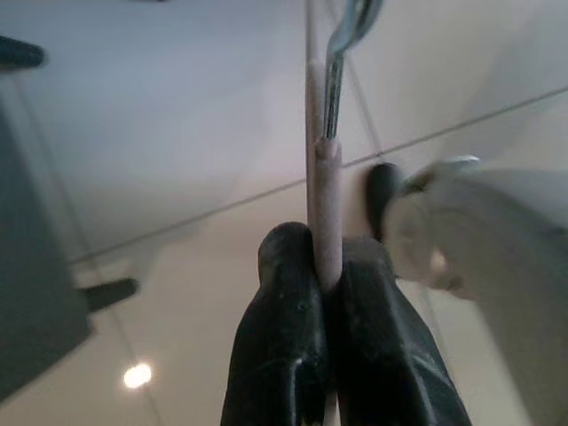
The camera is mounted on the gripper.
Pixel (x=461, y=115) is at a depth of 59 cm.
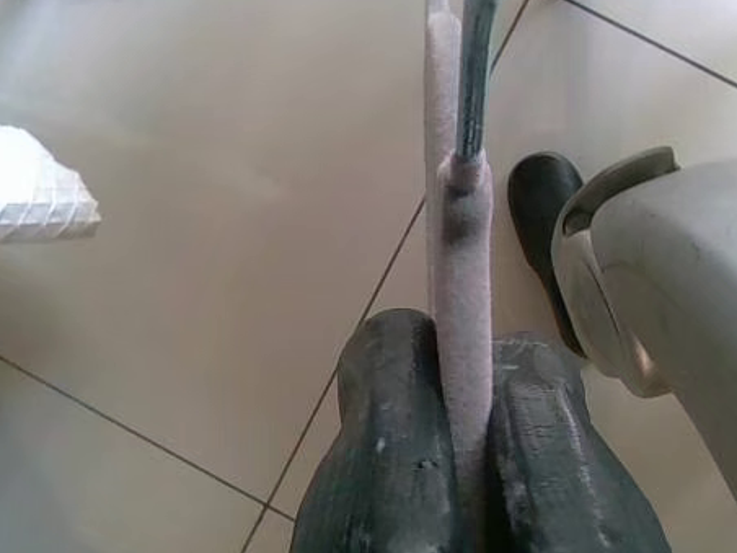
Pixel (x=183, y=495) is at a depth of 74 cm.
